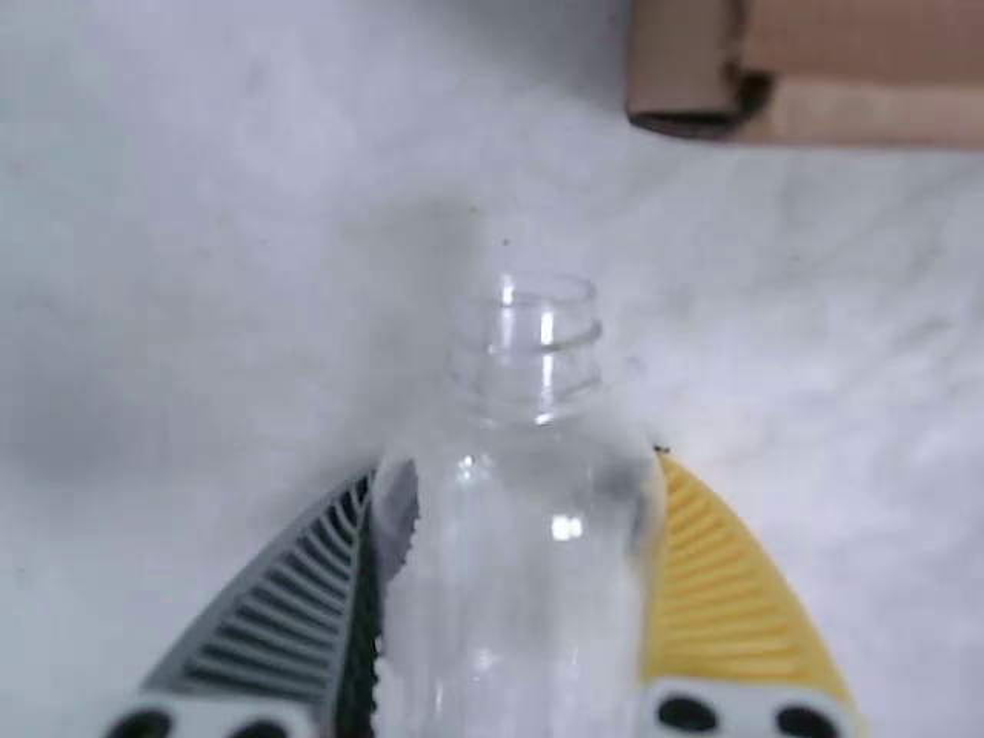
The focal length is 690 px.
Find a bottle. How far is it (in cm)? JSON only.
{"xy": [517, 492], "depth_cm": 13.1}
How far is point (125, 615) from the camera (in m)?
0.136
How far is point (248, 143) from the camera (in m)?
0.107
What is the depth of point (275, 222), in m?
0.111
